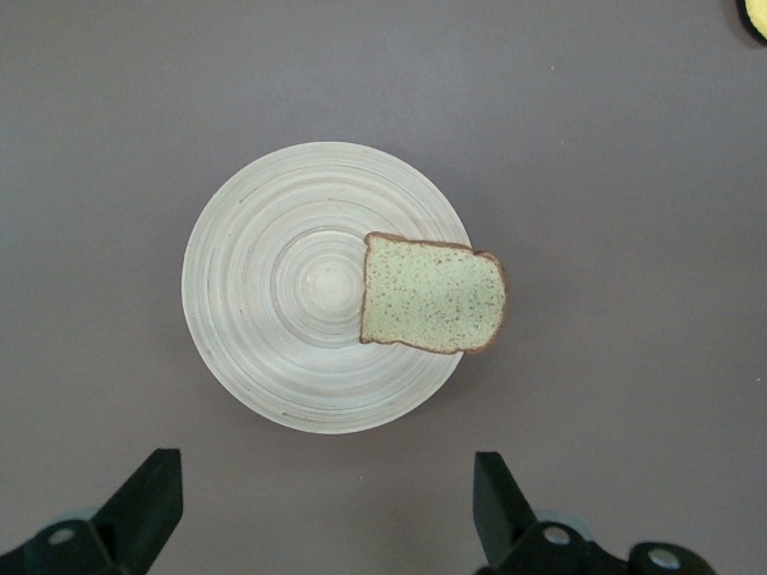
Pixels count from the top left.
[request] What is the lateral distance, with direction, from the gripper tips to the bread @ (432, 294)?
[reply] right: 79 mm
[request] In the wrist view, how should the gripper be shifted to sit in line with the plate @ (274, 256)?
[reply] left: 83 mm, up: 49 mm
[request] Determine the axial distance between the fingertips and the bread @ (432, 294).
[reply] 326 mm
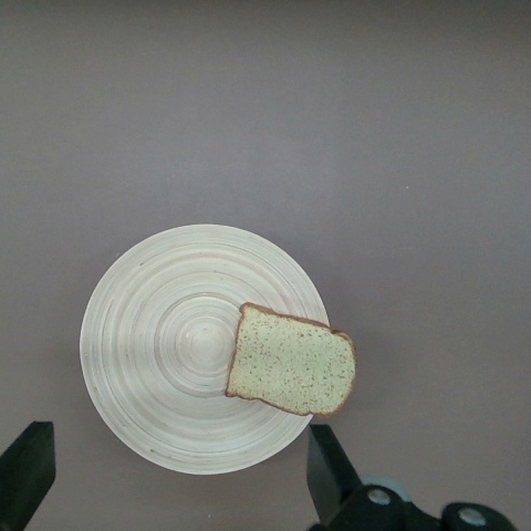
[request] What is the lateral distance, with direction, from the gripper tips to the plate @ (160, 318)?
[reply] left: 52 mm
[request] Determine the axial distance between the fingertips and the bread @ (293, 364).
[reply] 325 mm
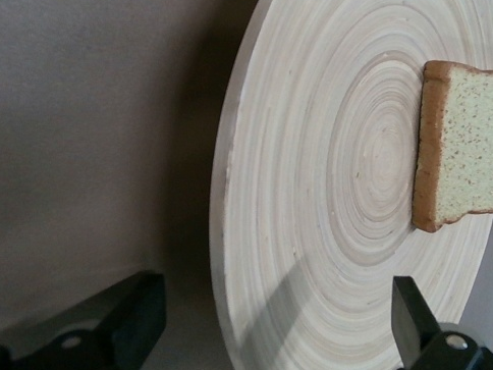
[request] What is the lateral distance, with direction, from the gripper tips to the bread @ (483, 116)?
[reply] right: 138 mm
[request] Determine the axial distance between the fingertips and the bread @ (483, 116).
[reply] 123 mm
